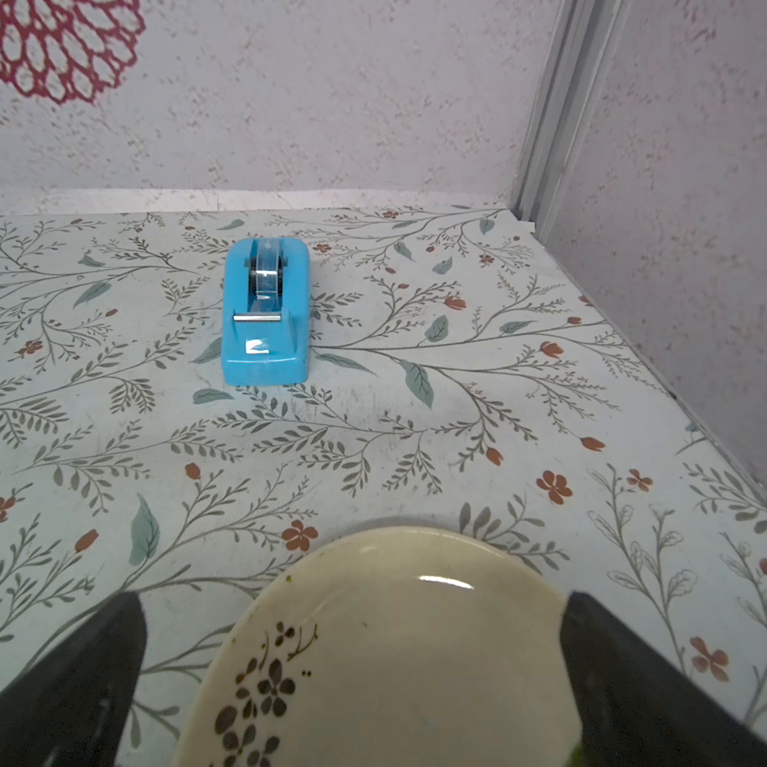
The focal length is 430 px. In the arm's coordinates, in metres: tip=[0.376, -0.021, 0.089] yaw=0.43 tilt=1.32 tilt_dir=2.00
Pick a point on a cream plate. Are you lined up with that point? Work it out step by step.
Cream plate: at (409, 663)
Going straight down, the gripper lands at: (353, 720)
Gap right in the image ≈ 0.020 m
Gap up in the image ≈ 0.016 m
Image right, in the arm's axes = (cos(yaw), sin(yaw)) = (cos(0.43), sin(0.43)) = (0.909, 0.417)
Image up, in the arm's axes = (-sin(yaw), cos(yaw)) = (-0.417, 0.909)
Move = gap right × image right + gap up × image up = 0.020 × (0.909, 0.417) + 0.016 × (-0.417, 0.909) = (0.012, 0.023) m
New position = tip + move = (0.376, -0.021) + (0.012, 0.023) = (0.388, 0.002) m
Length of the move = √(0.012² + 0.023²) = 0.026 m
Lined up (within 0.02 m)? 0.026 ≥ 0.02, so no
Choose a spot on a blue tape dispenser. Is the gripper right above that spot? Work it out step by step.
Blue tape dispenser: at (267, 318)
Going straight down, the gripper lands at: (353, 720)
Gap right in the image ≈ -0.051 m
Gap up in the image ≈ 0.158 m
Image right, in the arm's axes = (cos(yaw), sin(yaw)) = (cos(0.43), sin(0.43)) = (0.909, 0.417)
Image up, in the arm's axes = (-sin(yaw), cos(yaw)) = (-0.417, 0.909)
Move = gap right × image right + gap up × image up = -0.051 × (0.909, 0.417) + 0.158 × (-0.417, 0.909) = (-0.112, 0.122) m
New position = tip + move = (0.376, -0.021) + (-0.112, 0.122) = (0.264, 0.101) m
Length of the move = √((-0.112)² + 0.122²) = 0.166 m
Lined up (within 0.02 m)? 0.166 ≥ 0.02, so no
